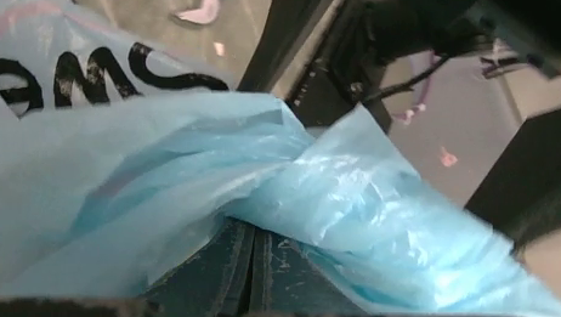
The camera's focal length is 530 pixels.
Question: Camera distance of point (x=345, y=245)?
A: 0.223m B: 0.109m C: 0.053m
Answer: B

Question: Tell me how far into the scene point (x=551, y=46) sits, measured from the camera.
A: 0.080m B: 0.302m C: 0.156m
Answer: C

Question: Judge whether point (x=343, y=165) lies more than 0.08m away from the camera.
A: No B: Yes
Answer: B

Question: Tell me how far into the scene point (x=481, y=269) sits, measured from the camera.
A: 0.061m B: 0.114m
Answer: B

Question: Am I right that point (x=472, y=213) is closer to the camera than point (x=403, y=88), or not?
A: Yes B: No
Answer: A

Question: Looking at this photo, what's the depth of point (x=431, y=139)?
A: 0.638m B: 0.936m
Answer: A

